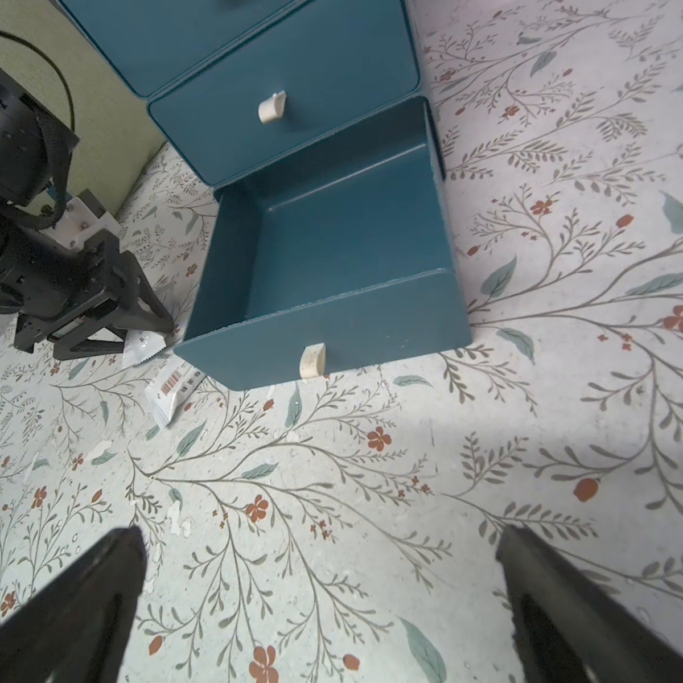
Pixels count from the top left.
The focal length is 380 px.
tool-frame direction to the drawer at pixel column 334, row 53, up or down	up
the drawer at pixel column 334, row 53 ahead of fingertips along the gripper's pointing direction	0.228 m
